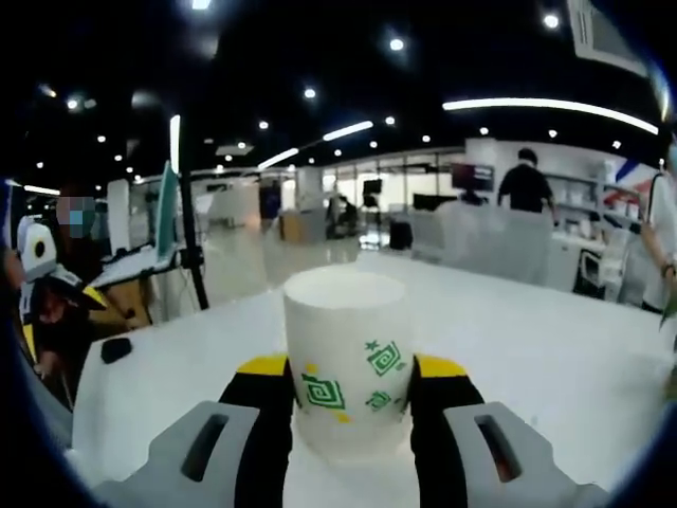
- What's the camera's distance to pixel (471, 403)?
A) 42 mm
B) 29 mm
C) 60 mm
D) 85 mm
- C
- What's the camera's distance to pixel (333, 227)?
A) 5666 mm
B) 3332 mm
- A
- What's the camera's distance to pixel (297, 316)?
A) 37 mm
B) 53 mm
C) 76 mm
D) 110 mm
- C
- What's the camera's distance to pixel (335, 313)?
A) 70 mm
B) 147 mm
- A
